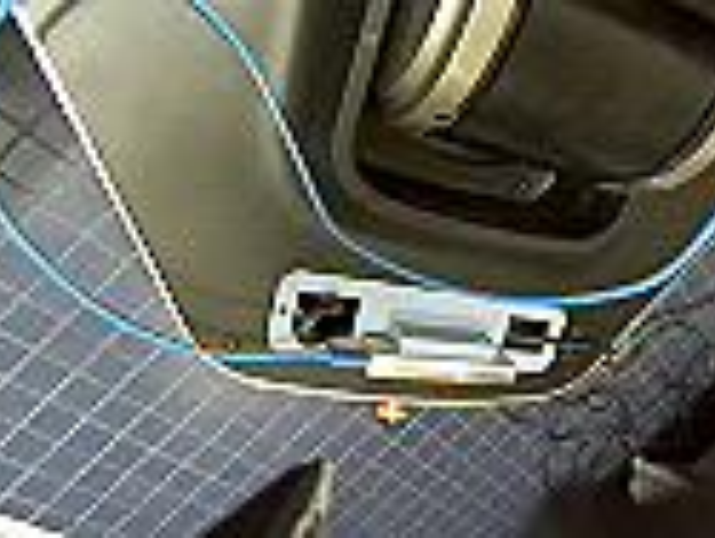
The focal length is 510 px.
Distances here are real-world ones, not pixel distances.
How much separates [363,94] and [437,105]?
0.151 ft

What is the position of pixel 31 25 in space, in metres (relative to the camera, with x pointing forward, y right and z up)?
(0.236, -0.142, 0.107)

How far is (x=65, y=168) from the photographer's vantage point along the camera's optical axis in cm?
56.6

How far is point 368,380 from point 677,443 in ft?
3.653

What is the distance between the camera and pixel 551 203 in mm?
376

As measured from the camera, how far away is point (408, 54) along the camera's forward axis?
228mm

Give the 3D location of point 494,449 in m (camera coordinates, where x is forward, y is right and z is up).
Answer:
(0.948, 0.262, -0.344)

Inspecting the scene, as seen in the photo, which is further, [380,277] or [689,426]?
[689,426]

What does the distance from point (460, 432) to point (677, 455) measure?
24.81 inches

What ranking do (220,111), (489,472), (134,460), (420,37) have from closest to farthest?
1. (420,37)
2. (220,111)
3. (134,460)
4. (489,472)

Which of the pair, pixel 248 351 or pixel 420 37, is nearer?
pixel 420 37

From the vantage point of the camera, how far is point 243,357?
0.949ft

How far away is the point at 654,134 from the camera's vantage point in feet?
0.808

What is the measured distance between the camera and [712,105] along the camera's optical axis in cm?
24.4

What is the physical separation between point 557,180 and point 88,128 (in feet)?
1.014

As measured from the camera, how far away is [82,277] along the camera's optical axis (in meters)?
0.615

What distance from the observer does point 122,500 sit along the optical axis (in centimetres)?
75.9
